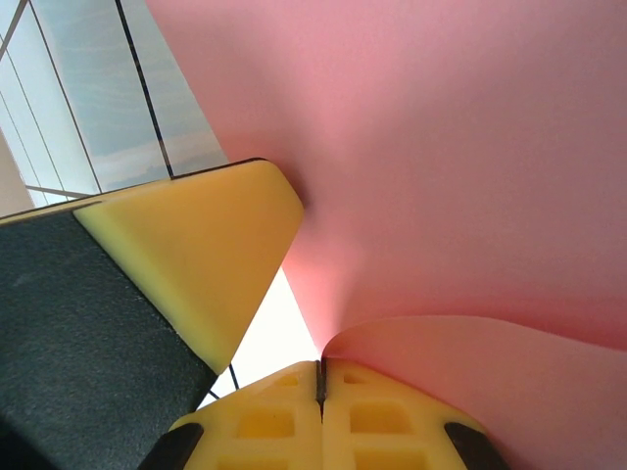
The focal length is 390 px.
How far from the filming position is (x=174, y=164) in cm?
13.1

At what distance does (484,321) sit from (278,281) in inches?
2.39

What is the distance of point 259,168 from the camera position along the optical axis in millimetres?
79

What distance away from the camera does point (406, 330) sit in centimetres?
7.4

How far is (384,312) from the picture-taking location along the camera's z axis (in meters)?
0.082

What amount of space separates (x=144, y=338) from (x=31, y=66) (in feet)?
0.784

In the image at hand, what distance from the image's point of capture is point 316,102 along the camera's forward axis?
7.5 centimetres

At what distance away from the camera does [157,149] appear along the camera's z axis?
0.137 m

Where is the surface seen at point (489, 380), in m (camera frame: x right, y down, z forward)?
(0.029, 0.024, 0.064)

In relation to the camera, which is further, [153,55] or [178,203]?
[153,55]

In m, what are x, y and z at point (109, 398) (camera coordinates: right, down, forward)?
(-0.034, 0.026, 0.063)

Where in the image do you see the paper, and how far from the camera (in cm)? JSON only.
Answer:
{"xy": [441, 175], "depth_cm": 6.2}

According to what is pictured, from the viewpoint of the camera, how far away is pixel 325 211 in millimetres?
85

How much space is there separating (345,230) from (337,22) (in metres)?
0.039

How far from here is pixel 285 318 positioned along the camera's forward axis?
115 millimetres

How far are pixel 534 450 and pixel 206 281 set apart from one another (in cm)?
6.0

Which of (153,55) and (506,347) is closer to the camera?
(506,347)

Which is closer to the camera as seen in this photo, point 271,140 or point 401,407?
point 401,407
